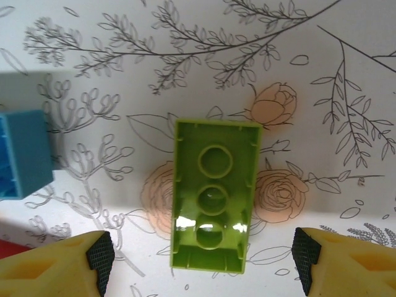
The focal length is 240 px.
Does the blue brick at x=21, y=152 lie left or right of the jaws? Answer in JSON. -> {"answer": "left"}
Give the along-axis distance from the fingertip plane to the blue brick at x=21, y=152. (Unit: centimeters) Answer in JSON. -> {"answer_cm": 1.0}
